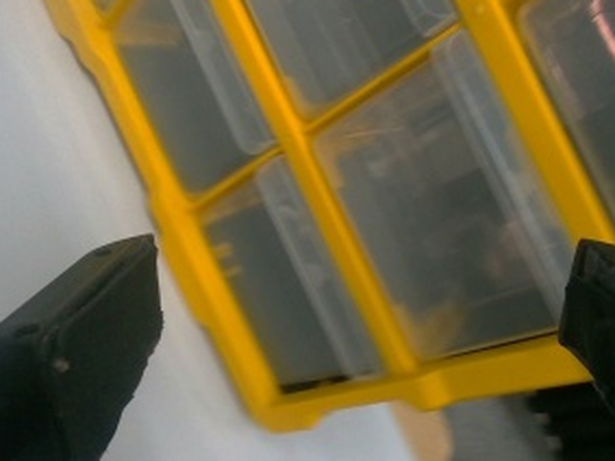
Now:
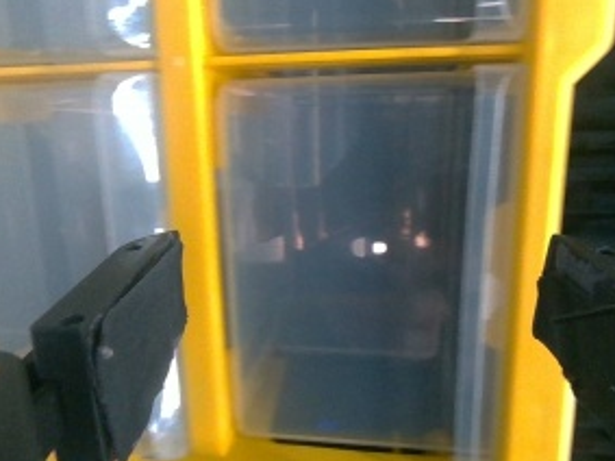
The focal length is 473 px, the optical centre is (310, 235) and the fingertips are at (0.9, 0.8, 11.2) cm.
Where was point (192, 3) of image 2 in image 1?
out of view
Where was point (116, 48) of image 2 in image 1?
[431, 26]
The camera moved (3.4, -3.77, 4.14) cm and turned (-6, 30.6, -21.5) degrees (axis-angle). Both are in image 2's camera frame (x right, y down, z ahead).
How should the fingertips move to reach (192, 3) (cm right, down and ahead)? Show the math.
Match in image 1: out of view, so can't triangulate
Depth ≈ 12.3 cm
Right of the camera = (x − centre x) × depth / focal length = (192 − 310) × 12.3 / 473 = -3.1 cm
Down from the camera = (y − centre y) × depth / focal length = (3 − 235) × 12.3 / 473 = -6.0 cm
From the fingertips = (right, down, depth) − fingertips = (-3.1, -6.0, 12.3) − (0.9, 0.8, 11.2) = (-4.0, -6.8, 1.1) cm
Between the fingers? no
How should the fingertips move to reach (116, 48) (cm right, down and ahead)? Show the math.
Match in image 1: (431, 26)
Lens distortion: small
Without the rotation = (431, 26) rotated by (6, -30.6, 21.5) degrees = (258, -14)
Shift in x = 258 − 116 = 142 px
Pixels from centre = 258 − 310 = -52 px
Depth = (focal length × move right − pixels from centre × move ahead) / shift = (473 × 3.4 − (-52) × 4.14) / 142 = (1608.2 − (-215.28)) / 142 = 1823.48 / 142 = 12.8 cm
Right of the camera = (x − centre x) × depth / focal length = (116 − 310) × 12.8 / 473 = -5.2 cm
Down from the camera = (y − centre y) × depth / focal length = (48 − 235) × 12.8 / 473 = -5.1 cm
From the fingertips = (right, down, depth) − fingertips = (-5.2, -5.1, 12.8) − (0.9, 0.8, 11.2) = (-6.1, -5.9, 1.6) cm
Between the fingers? no
